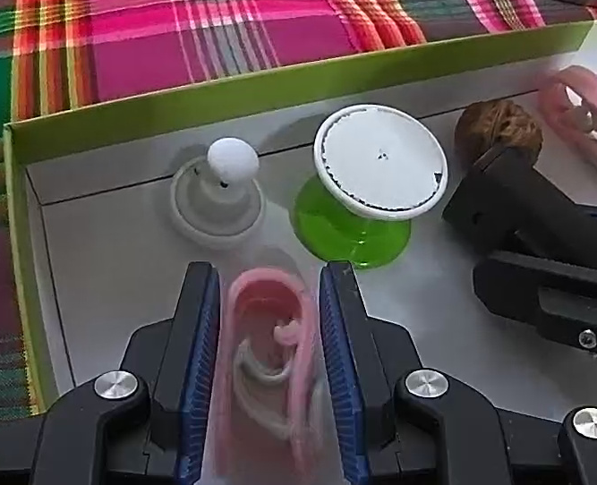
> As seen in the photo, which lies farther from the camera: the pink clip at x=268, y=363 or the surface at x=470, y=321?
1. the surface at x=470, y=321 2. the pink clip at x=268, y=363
1. the surface at x=470, y=321
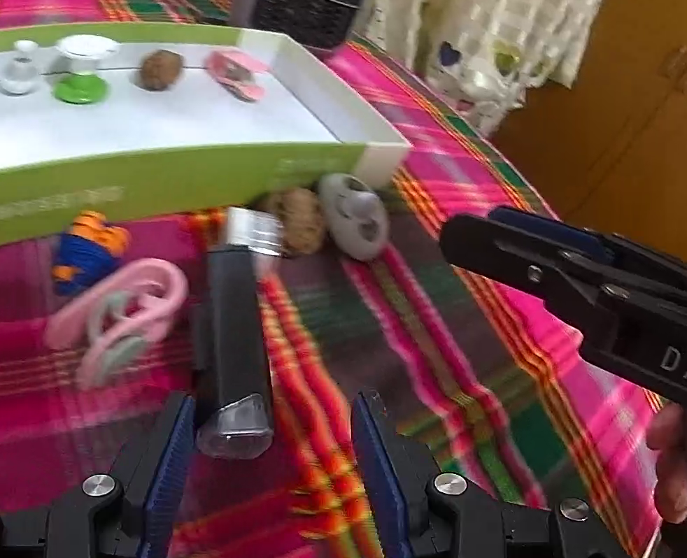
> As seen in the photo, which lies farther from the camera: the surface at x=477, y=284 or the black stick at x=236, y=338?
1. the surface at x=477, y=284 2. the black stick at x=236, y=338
1. the surface at x=477, y=284
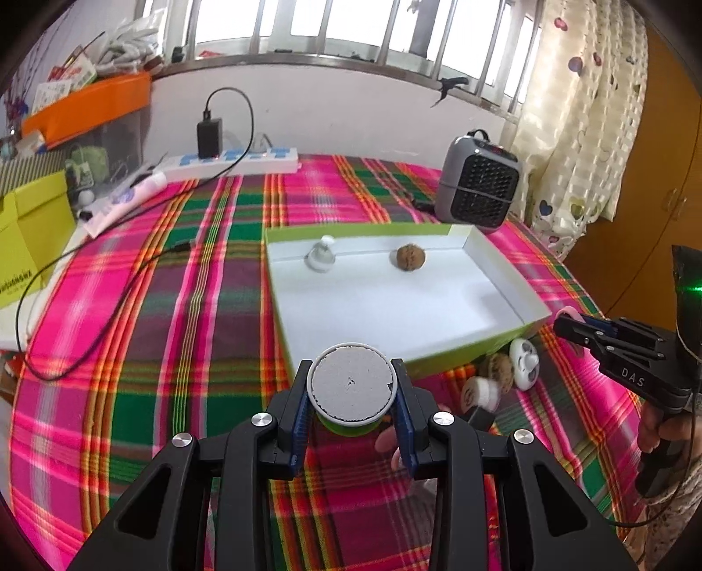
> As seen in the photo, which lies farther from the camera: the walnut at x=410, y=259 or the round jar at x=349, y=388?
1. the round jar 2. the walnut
2. the walnut
